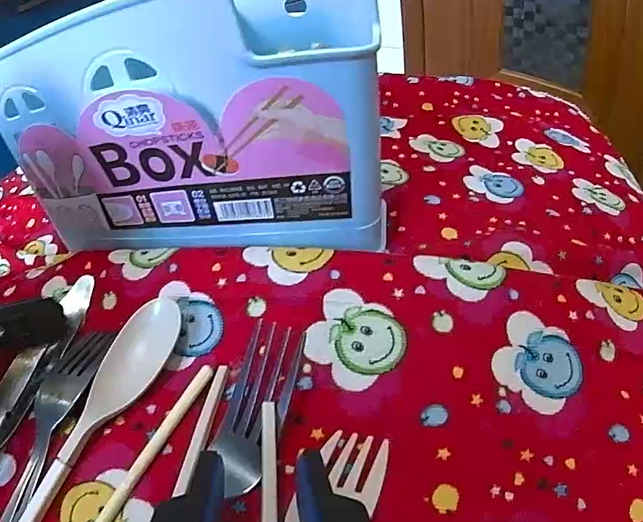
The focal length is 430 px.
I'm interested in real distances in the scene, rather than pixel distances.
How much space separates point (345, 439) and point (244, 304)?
0.234ft

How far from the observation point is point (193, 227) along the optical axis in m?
0.199

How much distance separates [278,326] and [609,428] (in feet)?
0.446

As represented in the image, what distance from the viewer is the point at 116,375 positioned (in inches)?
5.90

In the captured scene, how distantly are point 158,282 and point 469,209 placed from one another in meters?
0.173

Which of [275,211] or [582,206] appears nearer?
[275,211]

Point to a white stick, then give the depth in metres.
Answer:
(270, 499), 0.117 metres

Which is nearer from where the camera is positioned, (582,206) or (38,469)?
(38,469)

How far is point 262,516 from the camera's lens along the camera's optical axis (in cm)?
11.3

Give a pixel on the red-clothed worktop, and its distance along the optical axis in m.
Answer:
(569, 261), 0.194 m

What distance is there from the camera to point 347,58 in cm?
14.4

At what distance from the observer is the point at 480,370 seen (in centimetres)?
14.7

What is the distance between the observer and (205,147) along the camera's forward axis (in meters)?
0.168

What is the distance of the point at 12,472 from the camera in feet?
0.414

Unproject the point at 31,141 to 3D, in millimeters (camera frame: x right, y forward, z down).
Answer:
(-135, 170, -67)

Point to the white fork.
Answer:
(363, 491)

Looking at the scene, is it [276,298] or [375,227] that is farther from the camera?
[375,227]

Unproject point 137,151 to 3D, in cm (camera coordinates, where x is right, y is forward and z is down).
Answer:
(-7.6, 16.9, -5.0)

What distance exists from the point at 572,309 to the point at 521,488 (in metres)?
0.079

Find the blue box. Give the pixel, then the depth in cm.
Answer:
(200, 102), 15.4 cm

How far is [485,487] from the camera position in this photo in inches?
4.56
